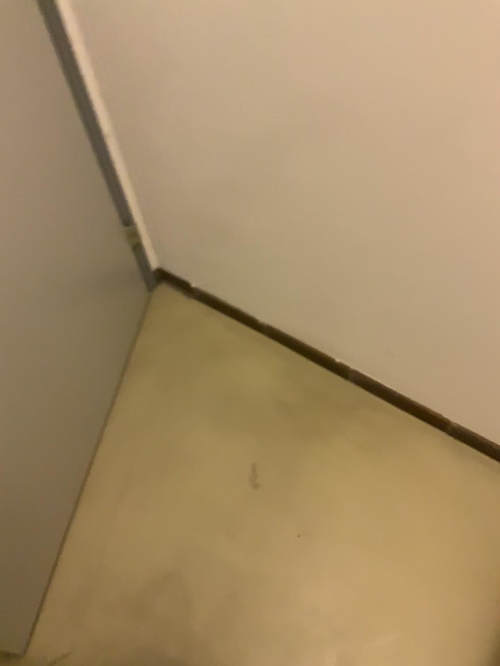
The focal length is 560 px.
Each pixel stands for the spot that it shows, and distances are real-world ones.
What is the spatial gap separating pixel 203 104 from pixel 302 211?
26 cm

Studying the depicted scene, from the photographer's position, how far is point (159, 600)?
45.9 inches

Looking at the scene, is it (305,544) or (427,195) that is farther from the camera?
(305,544)

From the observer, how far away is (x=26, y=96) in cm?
94

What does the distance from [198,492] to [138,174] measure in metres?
0.74

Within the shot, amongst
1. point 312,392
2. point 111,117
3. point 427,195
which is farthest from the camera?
point 312,392

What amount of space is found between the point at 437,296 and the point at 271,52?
19.5 inches

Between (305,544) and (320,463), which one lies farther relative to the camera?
(320,463)

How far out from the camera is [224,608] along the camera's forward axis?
3.75ft

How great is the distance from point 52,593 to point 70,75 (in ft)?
3.49

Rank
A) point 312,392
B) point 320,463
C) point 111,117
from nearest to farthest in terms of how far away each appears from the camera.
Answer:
point 111,117
point 320,463
point 312,392

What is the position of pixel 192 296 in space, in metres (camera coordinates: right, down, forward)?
(-0.16, -0.08, 1.60)

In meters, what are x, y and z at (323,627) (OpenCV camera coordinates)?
(0.15, 0.60, 1.11)

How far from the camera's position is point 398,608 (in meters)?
1.12

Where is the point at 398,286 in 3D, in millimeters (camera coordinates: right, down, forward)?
(277, -74, 1042)

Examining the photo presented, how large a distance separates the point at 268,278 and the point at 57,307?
0.47 metres

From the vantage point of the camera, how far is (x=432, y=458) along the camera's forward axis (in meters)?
1.28

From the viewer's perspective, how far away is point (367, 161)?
2.84 feet

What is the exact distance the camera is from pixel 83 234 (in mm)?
1202

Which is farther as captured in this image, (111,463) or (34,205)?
(111,463)

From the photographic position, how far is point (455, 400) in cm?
121

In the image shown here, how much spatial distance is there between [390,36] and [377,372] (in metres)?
0.79

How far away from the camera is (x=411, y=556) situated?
3.83ft
